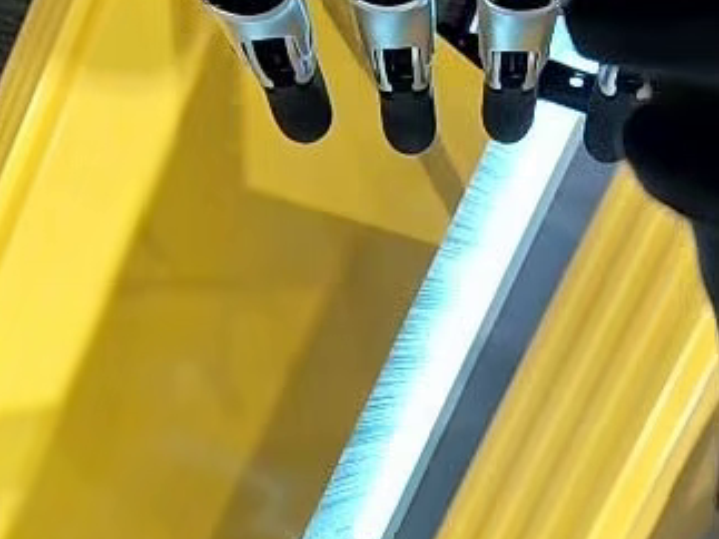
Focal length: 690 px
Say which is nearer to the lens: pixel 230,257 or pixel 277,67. pixel 277,67
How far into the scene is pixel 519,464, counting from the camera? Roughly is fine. ~7 in
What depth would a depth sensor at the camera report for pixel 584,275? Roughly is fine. ~7 in
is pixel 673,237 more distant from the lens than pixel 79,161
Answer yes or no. no
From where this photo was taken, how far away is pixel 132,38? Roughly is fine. ~14 in
